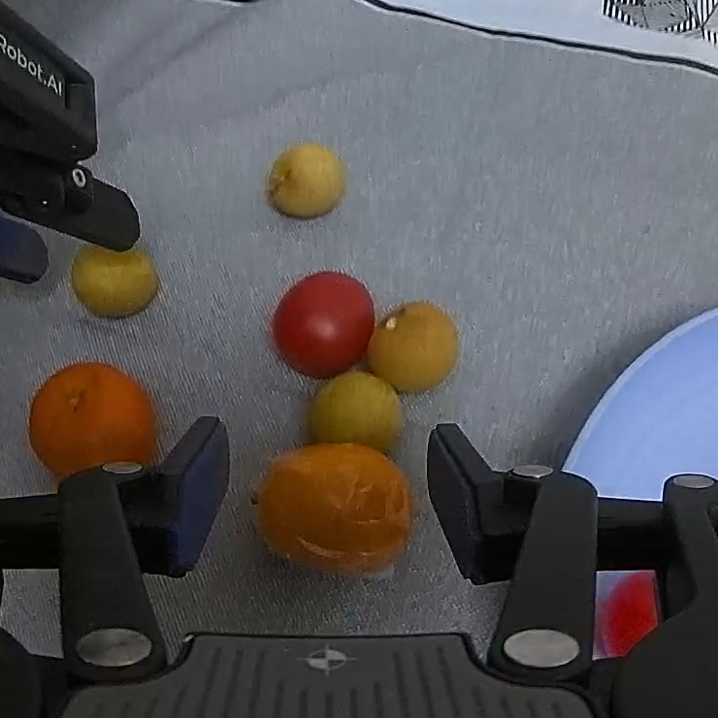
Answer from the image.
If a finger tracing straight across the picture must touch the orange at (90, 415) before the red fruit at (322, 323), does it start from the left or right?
left
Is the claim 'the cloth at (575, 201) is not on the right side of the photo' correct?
no
